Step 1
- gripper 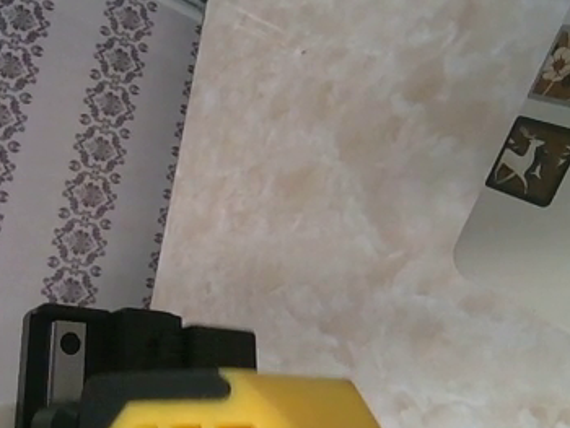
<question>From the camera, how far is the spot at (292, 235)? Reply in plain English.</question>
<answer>In camera coordinates, the spot at (292, 235) has a depth of 58.0 centimetres.</answer>
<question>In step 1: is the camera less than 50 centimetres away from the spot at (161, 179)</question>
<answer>No.</answer>
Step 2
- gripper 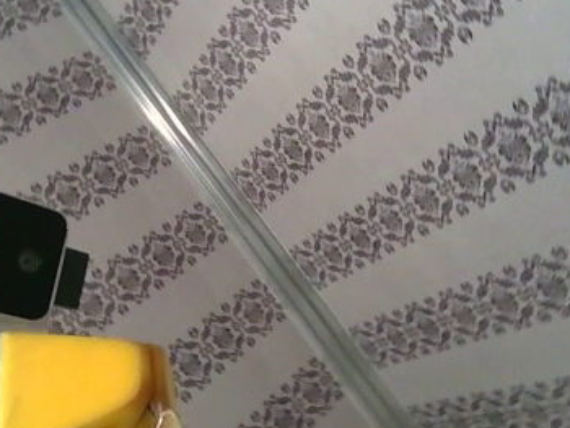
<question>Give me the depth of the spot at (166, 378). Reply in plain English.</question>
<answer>The range from the camera to the spot at (166, 378) is 14.7 centimetres.</answer>
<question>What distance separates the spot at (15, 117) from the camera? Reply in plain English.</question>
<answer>In camera coordinates, the spot at (15, 117) has a depth of 81.5 centimetres.</answer>
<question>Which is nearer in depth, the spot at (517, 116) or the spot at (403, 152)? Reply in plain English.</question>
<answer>In the depth comparison of the spot at (517, 116) and the spot at (403, 152), the closer one is the spot at (517, 116).</answer>
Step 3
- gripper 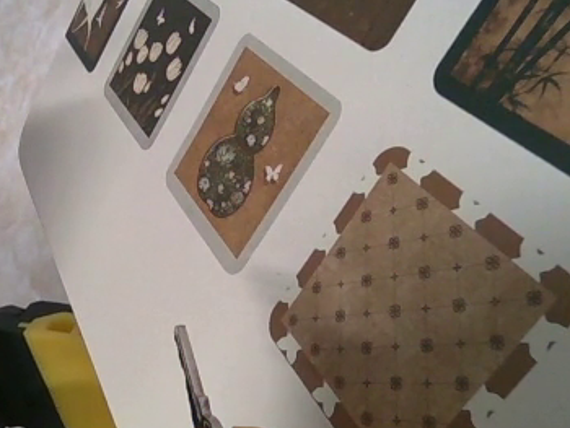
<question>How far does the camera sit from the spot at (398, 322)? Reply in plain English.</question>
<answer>The spot at (398, 322) sits 9.3 centimetres from the camera.</answer>
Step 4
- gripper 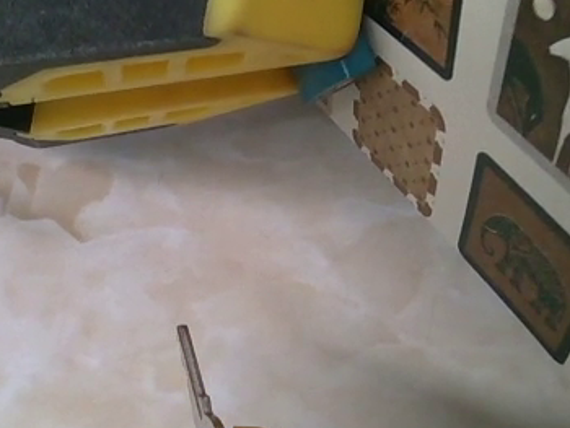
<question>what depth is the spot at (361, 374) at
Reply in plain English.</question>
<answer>The spot at (361, 374) is at a depth of 14.6 centimetres.</answer>
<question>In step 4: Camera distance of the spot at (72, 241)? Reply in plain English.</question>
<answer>The spot at (72, 241) lies at roughly 18.6 centimetres from the camera.</answer>
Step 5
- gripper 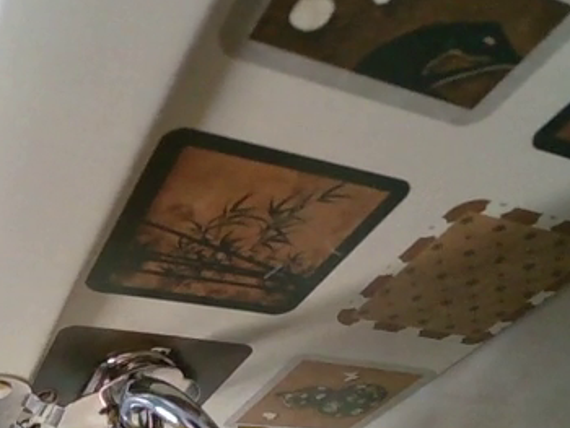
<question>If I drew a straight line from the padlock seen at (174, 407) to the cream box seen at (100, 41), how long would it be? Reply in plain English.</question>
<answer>A string stretched from the padlock seen at (174, 407) to the cream box seen at (100, 41) would measure 5.5 centimetres.</answer>
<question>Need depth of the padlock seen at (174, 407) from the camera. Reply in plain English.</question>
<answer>The padlock seen at (174, 407) sits 8.6 centimetres from the camera.</answer>
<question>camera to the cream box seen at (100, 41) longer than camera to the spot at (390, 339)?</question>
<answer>No.</answer>
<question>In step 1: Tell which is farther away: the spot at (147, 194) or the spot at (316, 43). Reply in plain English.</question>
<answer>Between the spot at (147, 194) and the spot at (316, 43), the object deeper in the scene is the spot at (147, 194).</answer>
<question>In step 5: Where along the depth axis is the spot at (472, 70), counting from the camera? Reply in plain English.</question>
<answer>From the lens, the spot at (472, 70) is about 6.1 centimetres away.</answer>
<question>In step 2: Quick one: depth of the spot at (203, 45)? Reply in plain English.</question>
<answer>The spot at (203, 45) appears at a camera distance of 81.8 centimetres.</answer>
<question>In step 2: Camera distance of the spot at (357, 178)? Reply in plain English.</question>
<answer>The distance from the camera to the spot at (357, 178) is 75.4 centimetres.</answer>
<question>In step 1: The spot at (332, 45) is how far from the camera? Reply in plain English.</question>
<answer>The distance from the camera to the spot at (332, 45) is 60.3 centimetres.</answer>
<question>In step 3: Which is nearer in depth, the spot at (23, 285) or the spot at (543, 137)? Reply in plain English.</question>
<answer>Looking at the spot at (23, 285) and the spot at (543, 137), what sits nearer the lens is the spot at (543, 137).</answer>
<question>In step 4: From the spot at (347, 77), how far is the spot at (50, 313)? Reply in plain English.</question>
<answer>As the crow flies, the spot at (347, 77) to the spot at (50, 313) is 10.5 centimetres.</answer>
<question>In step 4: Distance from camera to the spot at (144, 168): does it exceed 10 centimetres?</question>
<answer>Yes.</answer>
